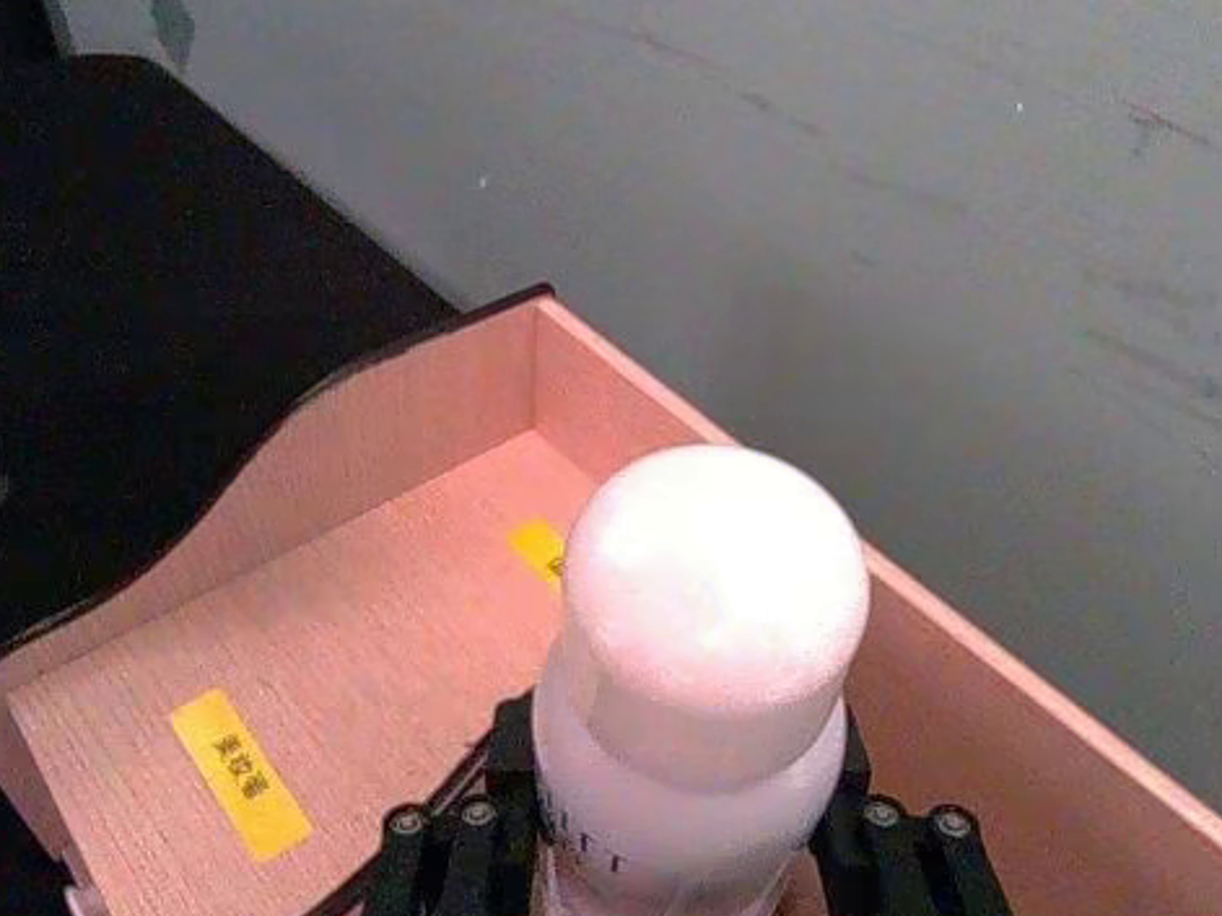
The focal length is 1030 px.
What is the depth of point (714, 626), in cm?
10.8
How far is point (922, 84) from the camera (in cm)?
28.9
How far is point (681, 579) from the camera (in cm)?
11.1
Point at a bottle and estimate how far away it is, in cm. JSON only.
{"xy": [714, 572], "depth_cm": 11.2}
